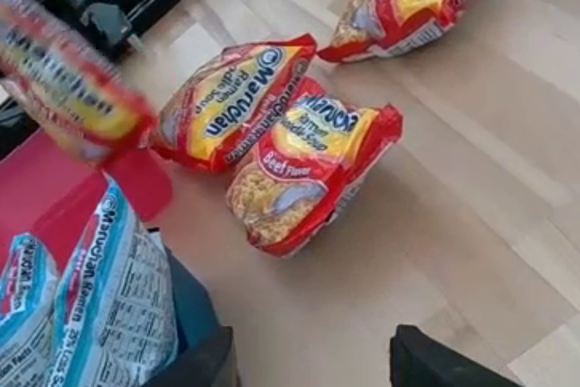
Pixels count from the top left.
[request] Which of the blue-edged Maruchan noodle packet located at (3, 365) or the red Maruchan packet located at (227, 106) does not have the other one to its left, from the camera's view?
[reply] the blue-edged Maruchan noodle packet
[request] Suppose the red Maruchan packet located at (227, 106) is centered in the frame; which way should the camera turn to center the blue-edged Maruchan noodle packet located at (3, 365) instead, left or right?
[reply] left
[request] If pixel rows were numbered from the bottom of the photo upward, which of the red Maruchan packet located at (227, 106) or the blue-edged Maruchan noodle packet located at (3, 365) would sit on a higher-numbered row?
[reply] the red Maruchan packet
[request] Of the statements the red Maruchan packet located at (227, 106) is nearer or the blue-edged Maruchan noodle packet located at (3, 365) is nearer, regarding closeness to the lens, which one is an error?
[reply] the red Maruchan packet is nearer
